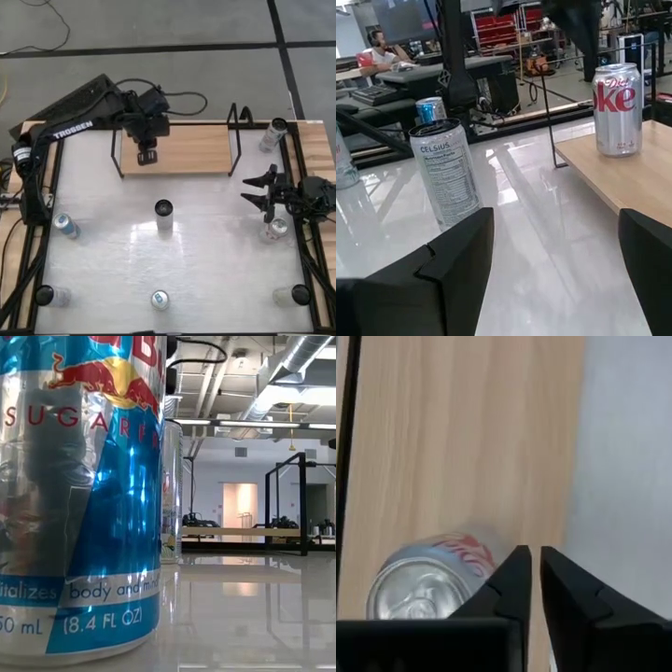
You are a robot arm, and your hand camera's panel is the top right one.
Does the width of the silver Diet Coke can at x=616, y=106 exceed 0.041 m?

Yes.

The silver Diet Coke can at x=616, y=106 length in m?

0.128 m.

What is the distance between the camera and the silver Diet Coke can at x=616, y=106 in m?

0.415 m.

